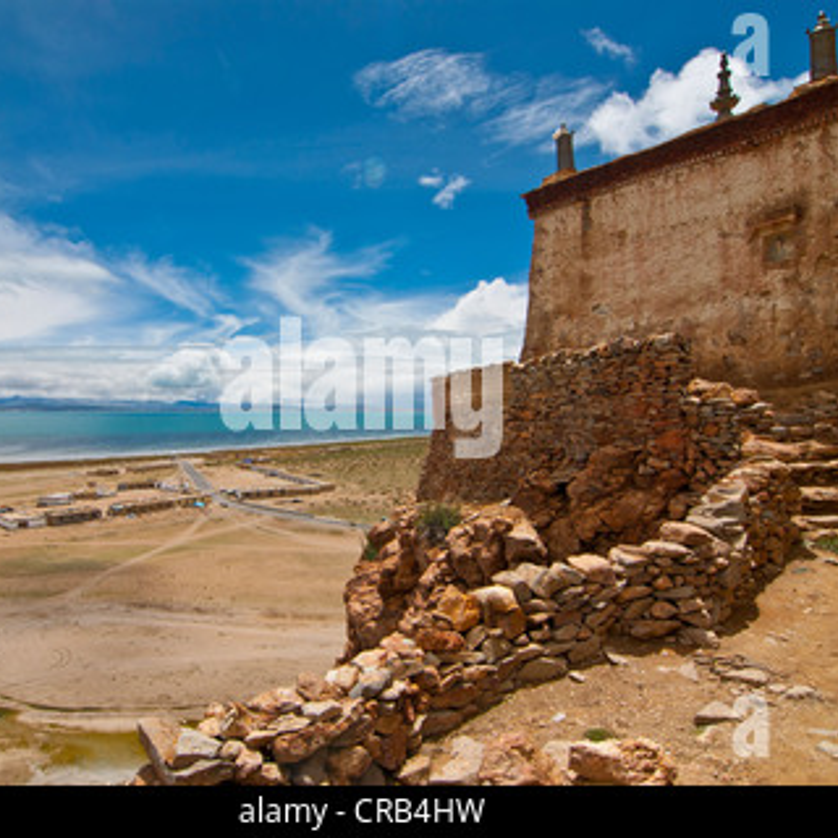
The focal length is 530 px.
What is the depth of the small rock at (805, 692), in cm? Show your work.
Edges: (783, 695), (822, 695)
Physical size ≈ 33.7 cm
Apparent size = 822 − 783 = 39 px
Distance = focal length × physical size ÷ apparent size = 530 × 33.7 ÷ 39 = 458.0 cm
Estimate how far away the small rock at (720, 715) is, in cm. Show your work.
Edges: (692, 720), (741, 714)
Physical size ≈ 39.9 cm
Apparent size = √((741 − 692)² + (720 − 714)²) = 49 px
Distance = focal length × physical size ÷ apparent size = 530 × 39.9 ÷ 49 = 431.6 cm
